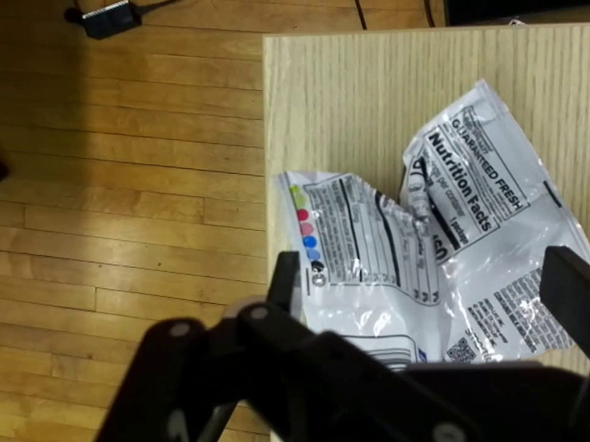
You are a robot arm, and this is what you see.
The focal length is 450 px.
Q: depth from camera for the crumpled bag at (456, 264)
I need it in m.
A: 0.175
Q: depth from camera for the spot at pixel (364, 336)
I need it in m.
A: 0.172
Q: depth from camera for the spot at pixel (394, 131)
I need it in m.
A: 0.195
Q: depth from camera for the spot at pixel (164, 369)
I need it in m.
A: 0.095
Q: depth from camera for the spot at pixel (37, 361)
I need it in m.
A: 1.139
